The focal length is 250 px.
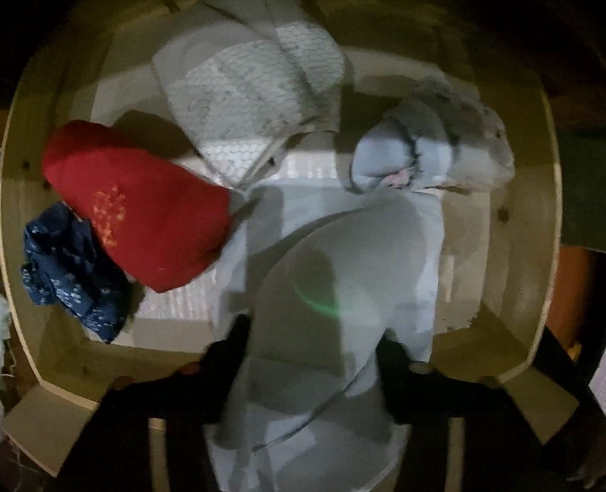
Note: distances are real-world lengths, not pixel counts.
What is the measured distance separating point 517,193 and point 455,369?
14.1 centimetres

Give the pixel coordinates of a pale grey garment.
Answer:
(341,256)

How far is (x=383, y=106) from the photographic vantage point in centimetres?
15.1

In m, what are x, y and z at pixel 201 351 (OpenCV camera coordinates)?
(-0.077, 0.078, 0.166)

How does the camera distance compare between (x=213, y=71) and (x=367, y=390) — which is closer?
(x=367, y=390)

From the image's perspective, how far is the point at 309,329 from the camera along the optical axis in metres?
0.08

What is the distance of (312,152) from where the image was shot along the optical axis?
0.15 meters

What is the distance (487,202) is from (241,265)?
0.20 m

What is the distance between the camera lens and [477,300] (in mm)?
184

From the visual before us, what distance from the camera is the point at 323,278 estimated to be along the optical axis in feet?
0.30

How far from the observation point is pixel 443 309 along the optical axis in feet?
0.59

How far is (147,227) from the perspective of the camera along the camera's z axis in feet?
0.34

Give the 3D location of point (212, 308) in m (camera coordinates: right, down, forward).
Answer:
(-0.063, 0.042, 0.161)

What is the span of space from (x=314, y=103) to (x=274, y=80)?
0.03 m

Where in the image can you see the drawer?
(523,224)

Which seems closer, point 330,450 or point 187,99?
point 330,450

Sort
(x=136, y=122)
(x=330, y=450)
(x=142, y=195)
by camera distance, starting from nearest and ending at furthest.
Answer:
(x=330, y=450) < (x=142, y=195) < (x=136, y=122)

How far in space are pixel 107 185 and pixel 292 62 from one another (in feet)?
0.37

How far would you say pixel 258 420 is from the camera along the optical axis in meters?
0.06
